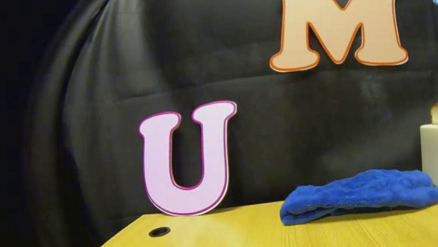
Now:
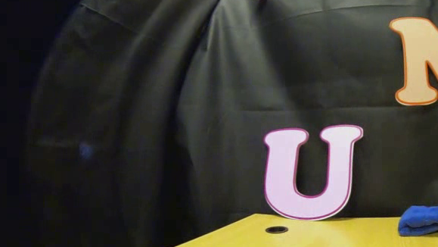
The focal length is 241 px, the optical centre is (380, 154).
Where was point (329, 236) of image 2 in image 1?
[213, 233]
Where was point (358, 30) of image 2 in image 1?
out of view
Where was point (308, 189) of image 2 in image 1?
[187, 180]
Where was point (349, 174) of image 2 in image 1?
[225, 157]
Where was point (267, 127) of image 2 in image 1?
[141, 115]
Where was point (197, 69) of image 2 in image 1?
[82, 62]
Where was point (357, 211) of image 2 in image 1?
[244, 198]
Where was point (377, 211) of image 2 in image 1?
[266, 196]
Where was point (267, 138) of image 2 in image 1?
[141, 127]
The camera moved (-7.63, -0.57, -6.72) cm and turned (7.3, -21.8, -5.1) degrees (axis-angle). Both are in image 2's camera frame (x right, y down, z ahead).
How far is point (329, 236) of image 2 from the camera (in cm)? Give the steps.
Same point in image 1: (213, 233)
Lens distortion: too large to triangulate
Depth by eye ≈ 48.8 cm
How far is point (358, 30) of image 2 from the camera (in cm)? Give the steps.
Same point in image 1: out of view, so can't triangulate
Depth by eye ≈ 67.7 cm
